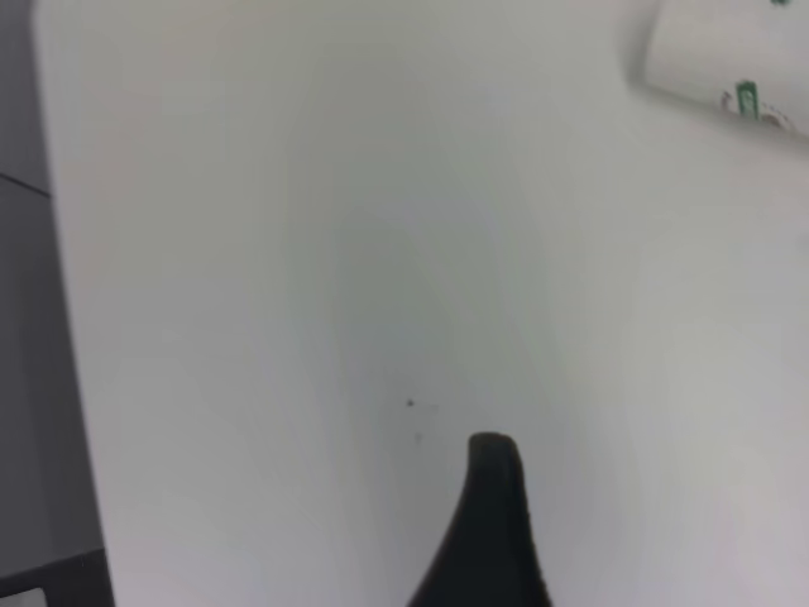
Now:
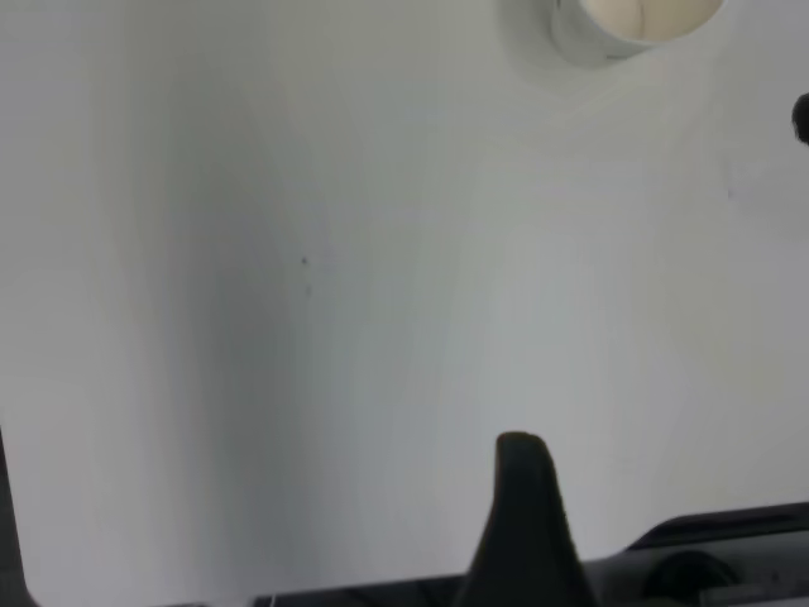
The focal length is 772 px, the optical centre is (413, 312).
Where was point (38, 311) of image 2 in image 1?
[162, 494]
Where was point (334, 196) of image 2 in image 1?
[441, 330]
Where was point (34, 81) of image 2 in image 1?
[151, 270]
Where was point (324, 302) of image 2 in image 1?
[445, 447]
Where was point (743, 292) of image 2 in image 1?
out of view
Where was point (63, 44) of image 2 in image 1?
[175, 232]
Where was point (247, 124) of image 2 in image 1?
[346, 274]
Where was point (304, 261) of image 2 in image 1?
[418, 404]
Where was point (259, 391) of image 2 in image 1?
[387, 558]
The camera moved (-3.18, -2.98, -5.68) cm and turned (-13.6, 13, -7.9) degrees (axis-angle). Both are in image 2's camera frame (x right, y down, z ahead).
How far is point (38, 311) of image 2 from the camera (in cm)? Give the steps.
Match in image 1: (162, 494)
Lens distortion: small
Corrected for the turn = (162, 494) rotated by (13.6, -13, 7.9) degrees = (-55, 265)
Disparity in x = -55 - 38 = -93 px
Pixels from centre = -55 - 413 = -468 px
Depth = (focal length * move right - pixels from centre * move ahead) / disparity = (772 * (-3.18) - (-468) * (-5.68)) / (-93) = (-2454.96 - 2658.24) / (-93) = -5113.2 / (-93) = 55.0 cm
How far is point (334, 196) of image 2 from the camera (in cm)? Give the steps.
Match in image 1: (441, 330)
Lens distortion: small
Corrected for the turn = (441, 330) rotated by (13.6, -13, 7.9) degrees = (273, 134)
Disparity in y = 134 - 196 = -62 px
Pixels from centre = 134 - 312 = -178 px
Depth = (focal length * move down - pixels from centre * move ahead) / disparity = (772 * (-2.98) - (-178) * (-5.68)) / (-62) = (-2300.56 - 1011.04) / (-62) = -3311.6 / (-62) = 53.4 cm
